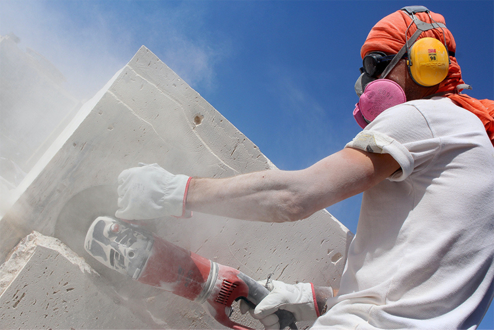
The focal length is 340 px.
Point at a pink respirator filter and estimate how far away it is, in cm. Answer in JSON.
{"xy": [377, 100], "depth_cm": 66.4}
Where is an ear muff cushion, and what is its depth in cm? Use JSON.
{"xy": [428, 62], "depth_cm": 63.0}
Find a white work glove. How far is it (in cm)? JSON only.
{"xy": [151, 193], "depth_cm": 58.9}
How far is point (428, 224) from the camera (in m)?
0.508
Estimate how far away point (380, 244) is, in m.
0.554
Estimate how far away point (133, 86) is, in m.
0.796
